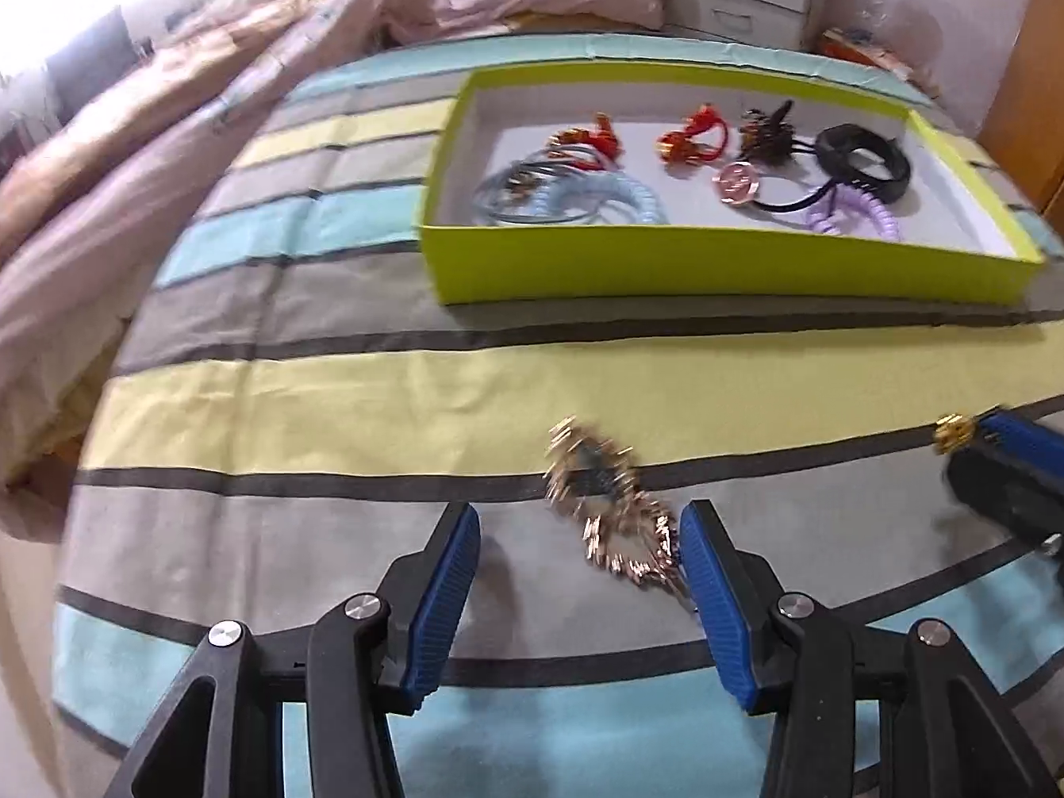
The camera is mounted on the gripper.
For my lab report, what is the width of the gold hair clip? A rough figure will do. 2 cm.
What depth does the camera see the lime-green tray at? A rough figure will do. 16 cm.
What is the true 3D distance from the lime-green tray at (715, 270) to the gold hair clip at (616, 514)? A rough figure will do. 9 cm.
